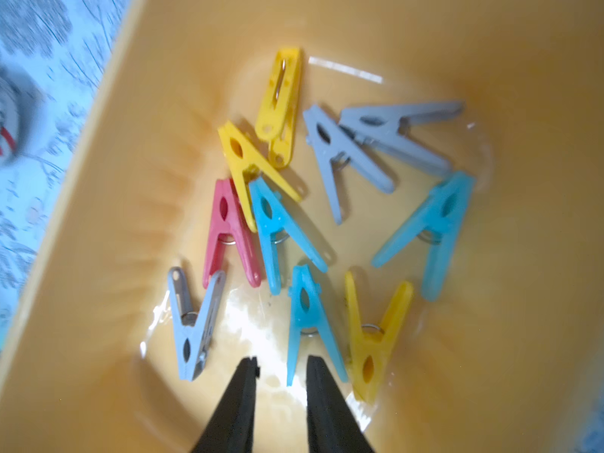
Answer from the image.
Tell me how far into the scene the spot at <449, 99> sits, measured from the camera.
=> 128 millimeters
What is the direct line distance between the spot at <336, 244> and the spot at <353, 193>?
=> 26 millimeters
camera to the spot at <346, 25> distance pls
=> 122 millimeters
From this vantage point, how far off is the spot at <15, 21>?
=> 167 millimeters
